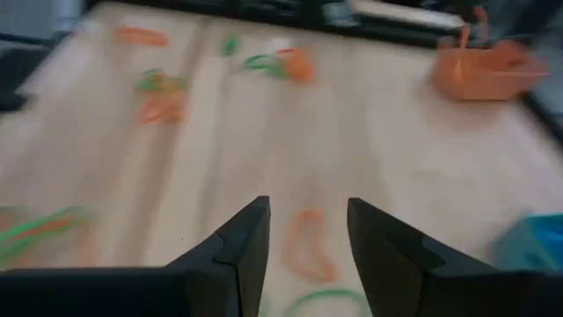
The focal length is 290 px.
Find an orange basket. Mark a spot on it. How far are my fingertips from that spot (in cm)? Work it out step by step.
Where the fingertips would meet: pixel (311, 208), depth ≈ 10.9 cm
Orange basket: pixel (478, 74), depth ≈ 41.2 cm
Ahead = object depth - fingertip depth = 41.2 - 10.9 = 30.3 cm
Right of the fingertips ≈ 27.3 cm
Down from the fingertips ≈ -14.3 cm
Straight-line distance = √(ahead² + right² + down²) = √(30.3² + 27.3² + (-14.3)²) = 43.2 cm
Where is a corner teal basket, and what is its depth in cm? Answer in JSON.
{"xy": [530, 245], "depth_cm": 24.2}
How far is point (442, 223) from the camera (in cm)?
30.3
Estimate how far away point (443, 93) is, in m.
0.465
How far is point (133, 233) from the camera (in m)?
0.243
